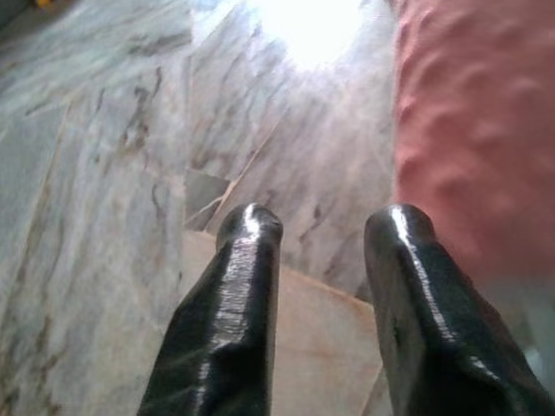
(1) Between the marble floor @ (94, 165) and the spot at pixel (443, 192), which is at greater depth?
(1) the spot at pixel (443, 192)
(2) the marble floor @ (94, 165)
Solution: 2
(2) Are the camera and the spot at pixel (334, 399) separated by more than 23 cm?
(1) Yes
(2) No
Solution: 1
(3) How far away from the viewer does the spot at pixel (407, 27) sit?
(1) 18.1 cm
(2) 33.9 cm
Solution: 1
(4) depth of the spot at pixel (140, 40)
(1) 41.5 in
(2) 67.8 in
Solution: 1
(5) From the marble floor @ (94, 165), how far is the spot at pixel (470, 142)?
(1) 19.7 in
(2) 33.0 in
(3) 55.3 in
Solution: 2
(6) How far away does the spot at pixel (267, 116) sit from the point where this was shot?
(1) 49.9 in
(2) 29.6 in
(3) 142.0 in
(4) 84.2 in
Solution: 2
